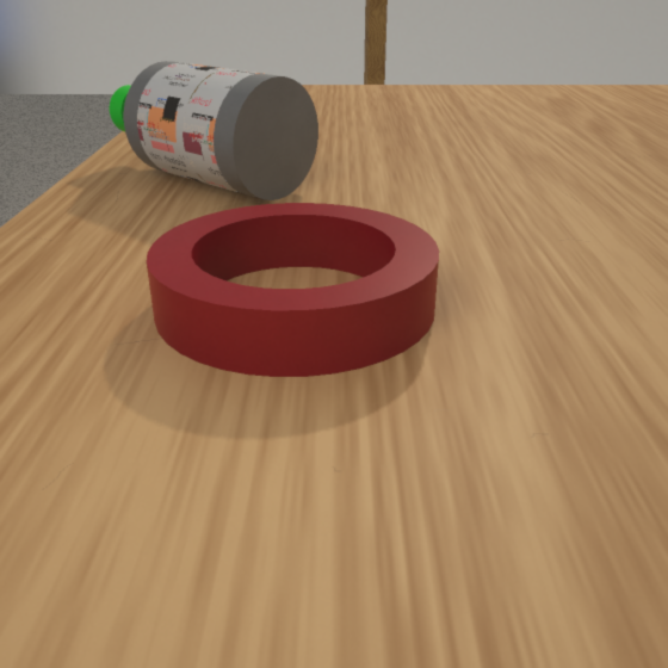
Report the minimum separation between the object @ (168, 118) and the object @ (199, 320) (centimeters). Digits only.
6.4
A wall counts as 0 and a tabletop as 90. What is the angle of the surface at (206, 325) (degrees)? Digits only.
0
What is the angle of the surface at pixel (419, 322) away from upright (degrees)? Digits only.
0
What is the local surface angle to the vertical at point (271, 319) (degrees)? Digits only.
0
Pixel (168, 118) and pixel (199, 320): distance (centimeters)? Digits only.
20.1
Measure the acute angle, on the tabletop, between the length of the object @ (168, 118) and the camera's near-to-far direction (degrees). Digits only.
49
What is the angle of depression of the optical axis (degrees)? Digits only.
28
